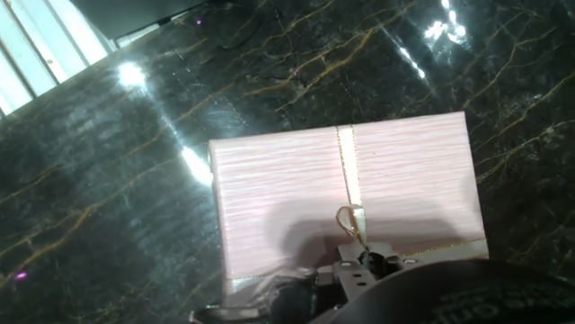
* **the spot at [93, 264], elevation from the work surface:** 0 millimeters
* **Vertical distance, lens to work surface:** 313 millimeters
